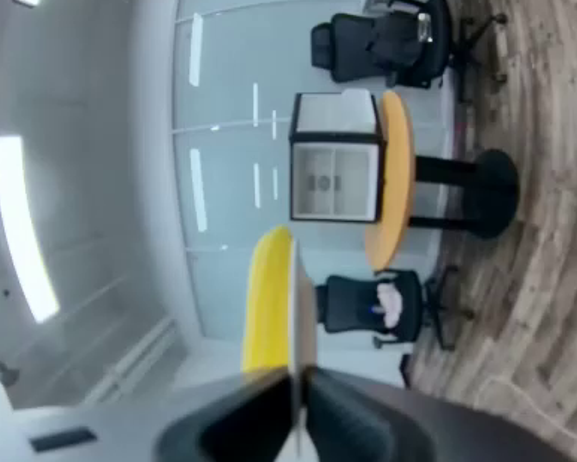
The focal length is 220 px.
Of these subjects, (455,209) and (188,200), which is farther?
(188,200)

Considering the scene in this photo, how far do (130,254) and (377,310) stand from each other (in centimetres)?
253.8

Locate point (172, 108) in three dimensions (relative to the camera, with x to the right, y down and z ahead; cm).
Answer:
(-102.2, -110.8, 178.6)

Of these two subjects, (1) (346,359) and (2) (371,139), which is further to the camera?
(1) (346,359)

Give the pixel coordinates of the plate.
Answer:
[301, 318]

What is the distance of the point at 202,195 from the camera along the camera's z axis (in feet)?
6.292

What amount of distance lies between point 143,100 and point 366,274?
8.509ft

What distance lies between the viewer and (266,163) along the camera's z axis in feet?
5.796

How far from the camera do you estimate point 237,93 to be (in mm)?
1679

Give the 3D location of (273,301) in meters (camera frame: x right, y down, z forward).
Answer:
(-0.009, 0.044, 0.134)

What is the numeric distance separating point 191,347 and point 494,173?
3.214 meters

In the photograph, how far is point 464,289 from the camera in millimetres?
1251

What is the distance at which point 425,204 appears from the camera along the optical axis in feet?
5.344

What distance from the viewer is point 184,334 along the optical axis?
2.312 m

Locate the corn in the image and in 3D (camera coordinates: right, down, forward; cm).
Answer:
(269, 301), at (-1.2, 4.4, 13.4)

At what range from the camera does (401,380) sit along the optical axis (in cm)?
180.0

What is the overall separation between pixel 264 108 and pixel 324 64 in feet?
1.786

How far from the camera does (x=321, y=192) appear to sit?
1.300 m

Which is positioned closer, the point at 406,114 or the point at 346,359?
the point at 406,114
